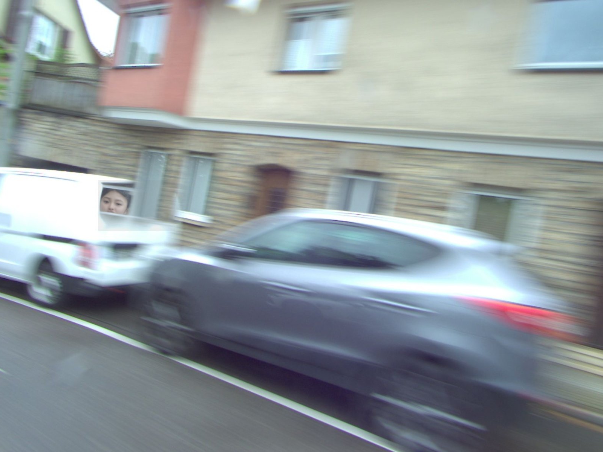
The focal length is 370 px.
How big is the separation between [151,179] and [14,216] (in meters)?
4.79

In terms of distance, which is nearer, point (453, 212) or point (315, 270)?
point (315, 270)

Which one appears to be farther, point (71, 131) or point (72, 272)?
point (71, 131)

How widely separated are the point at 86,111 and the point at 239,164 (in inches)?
218

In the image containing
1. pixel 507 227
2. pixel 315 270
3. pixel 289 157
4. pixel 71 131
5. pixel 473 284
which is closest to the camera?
pixel 473 284

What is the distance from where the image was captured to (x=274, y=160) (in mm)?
7563

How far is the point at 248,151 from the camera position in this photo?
7.94m

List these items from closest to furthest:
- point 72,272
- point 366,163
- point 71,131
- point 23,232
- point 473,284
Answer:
1. point 473,284
2. point 72,272
3. point 23,232
4. point 366,163
5. point 71,131

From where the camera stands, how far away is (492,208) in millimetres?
6001

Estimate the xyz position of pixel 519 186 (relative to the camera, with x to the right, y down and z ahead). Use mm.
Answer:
(3295, -573, 5618)

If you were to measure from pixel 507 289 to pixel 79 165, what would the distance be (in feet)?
35.5

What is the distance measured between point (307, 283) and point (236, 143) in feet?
18.4

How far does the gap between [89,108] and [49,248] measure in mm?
6985

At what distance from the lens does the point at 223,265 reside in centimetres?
358

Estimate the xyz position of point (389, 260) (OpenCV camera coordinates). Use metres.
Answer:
(0.71, 0.27, 2.97)

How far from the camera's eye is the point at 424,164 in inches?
248

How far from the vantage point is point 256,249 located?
3640 millimetres

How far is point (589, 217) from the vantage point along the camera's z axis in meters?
5.15

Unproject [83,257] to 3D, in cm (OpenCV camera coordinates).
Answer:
(-278, 39, 477)

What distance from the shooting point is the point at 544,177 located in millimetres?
5457

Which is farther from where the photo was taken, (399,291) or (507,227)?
(507,227)

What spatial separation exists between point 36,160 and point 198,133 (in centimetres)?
580

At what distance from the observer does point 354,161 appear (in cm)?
685
